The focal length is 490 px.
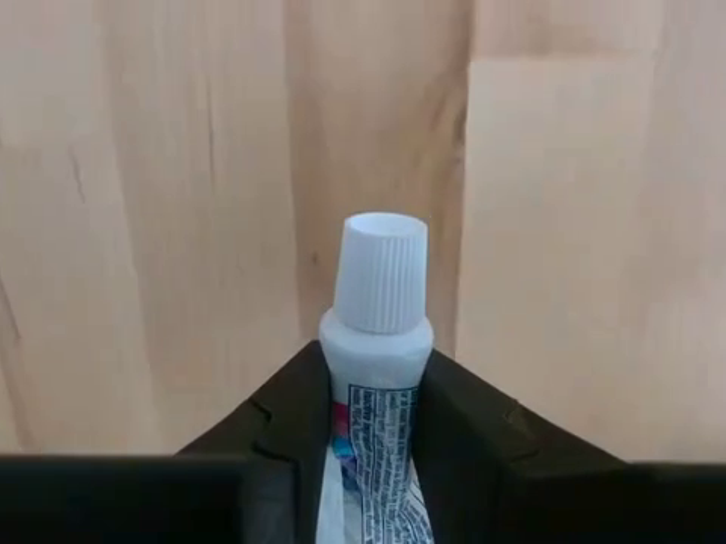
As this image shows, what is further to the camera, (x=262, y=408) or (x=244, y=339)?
(x=244, y=339)

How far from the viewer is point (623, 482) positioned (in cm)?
4.1

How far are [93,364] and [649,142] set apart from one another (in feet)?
0.556

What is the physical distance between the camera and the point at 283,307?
0.141 metres

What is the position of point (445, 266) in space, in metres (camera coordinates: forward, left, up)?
(0.139, -0.023, 0.001)

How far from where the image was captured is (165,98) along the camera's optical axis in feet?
0.408

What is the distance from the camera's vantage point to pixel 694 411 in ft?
0.507

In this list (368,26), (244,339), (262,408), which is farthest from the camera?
(244,339)

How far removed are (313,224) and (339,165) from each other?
0.68 inches

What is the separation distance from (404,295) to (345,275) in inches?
0.44

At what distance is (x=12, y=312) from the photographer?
5.44 inches

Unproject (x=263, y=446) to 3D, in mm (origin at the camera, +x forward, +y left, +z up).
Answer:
(60, 12, -22)

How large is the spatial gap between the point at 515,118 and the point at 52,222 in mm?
129

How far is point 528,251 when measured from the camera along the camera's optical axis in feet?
0.457

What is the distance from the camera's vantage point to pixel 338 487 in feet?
0.299

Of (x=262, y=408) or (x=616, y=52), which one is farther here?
(x=616, y=52)

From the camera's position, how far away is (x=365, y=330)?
3.48 inches

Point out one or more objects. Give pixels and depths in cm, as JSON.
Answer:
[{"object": "ribbed cap", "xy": [381, 275], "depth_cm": 8.6}]
